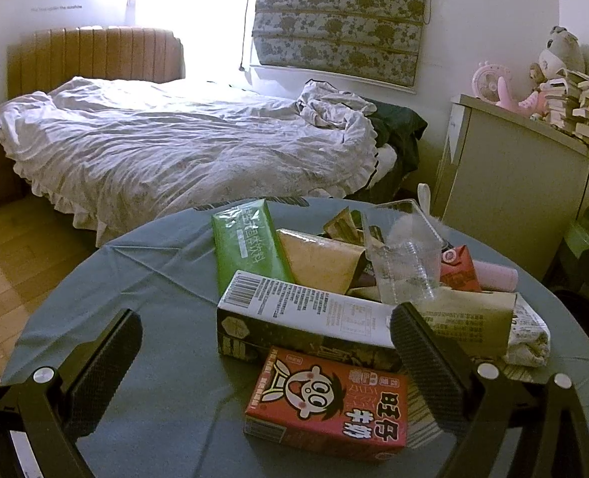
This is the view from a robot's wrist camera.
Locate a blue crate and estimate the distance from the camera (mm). not in frame
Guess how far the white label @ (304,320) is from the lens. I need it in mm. 173 mm
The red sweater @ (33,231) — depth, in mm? not in frame
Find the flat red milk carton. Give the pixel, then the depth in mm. (327,397), 148 mm
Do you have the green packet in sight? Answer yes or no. yes
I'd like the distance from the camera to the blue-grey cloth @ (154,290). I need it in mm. 232 mm
